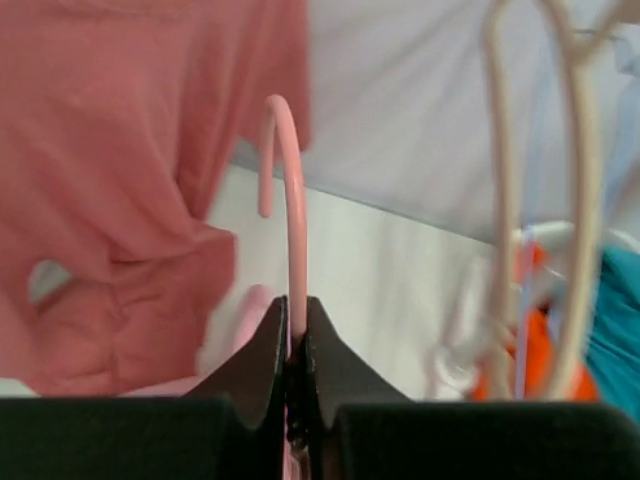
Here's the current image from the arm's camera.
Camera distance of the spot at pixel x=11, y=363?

38.0 centimeters.

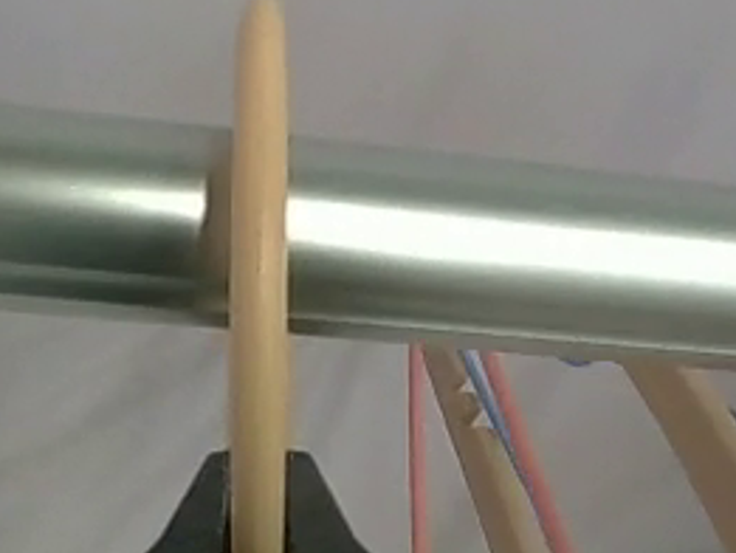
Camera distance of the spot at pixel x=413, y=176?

11.1 centimeters.

